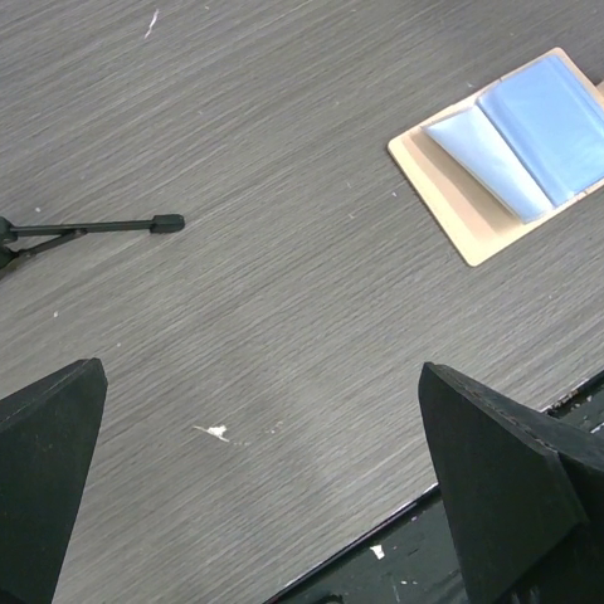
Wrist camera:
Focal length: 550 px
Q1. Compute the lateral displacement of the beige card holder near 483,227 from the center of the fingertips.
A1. Right 14.8cm.

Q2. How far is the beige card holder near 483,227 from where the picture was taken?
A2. Roughly 36.6cm.

